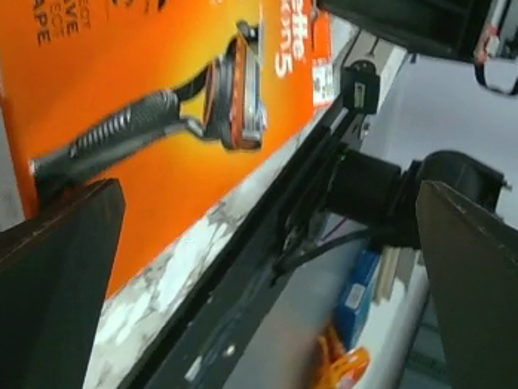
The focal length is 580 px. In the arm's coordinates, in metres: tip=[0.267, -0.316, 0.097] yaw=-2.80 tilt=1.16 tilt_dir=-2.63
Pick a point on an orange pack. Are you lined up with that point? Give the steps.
Orange pack: at (149, 52)
Where the gripper would land, going straight down: (129, 146)
Offset right in the picture ≈ 0.020 m
Offset up in the picture ≈ 0.018 m
Picture right, in the arm's axes = (cos(yaw), sin(yaw)) = (cos(-2.80), sin(-2.80)) = (-0.942, -0.335)
Picture up, in the arm's axes = (-sin(yaw), cos(yaw)) = (0.335, -0.942)
Move = offset right × picture right + offset up × picture up = 0.020 × (-0.942, -0.335) + 0.018 × (0.335, -0.942) = (-0.013, -0.024) m
Target = tip + move = (0.267, -0.316) + (-0.013, -0.024) = (0.254, -0.340) m
Length of the move = √((-0.013)² + (-0.024)²) = 0.027 m
Lined up (within 0.02 m)? 0.027 ≥ 0.02, so no
